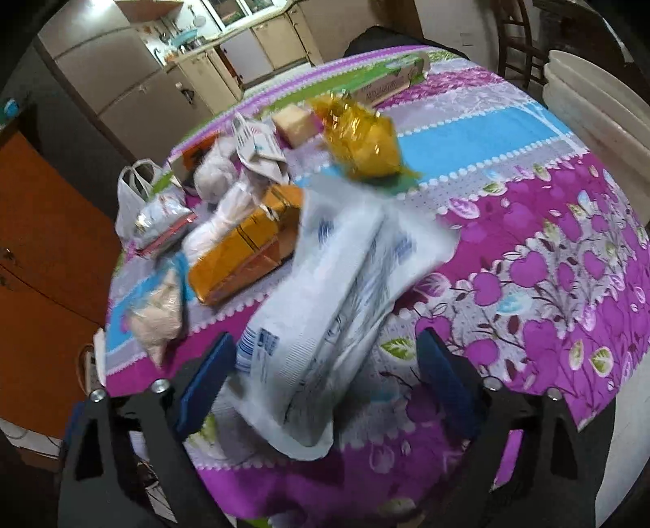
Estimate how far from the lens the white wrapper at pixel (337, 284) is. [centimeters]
10.2cm
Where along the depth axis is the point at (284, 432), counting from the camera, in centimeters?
9.3cm
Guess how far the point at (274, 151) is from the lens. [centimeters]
18.2cm
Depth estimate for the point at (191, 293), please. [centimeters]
17.9cm
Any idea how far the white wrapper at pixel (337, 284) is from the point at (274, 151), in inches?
5.4in
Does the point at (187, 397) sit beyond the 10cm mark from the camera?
No
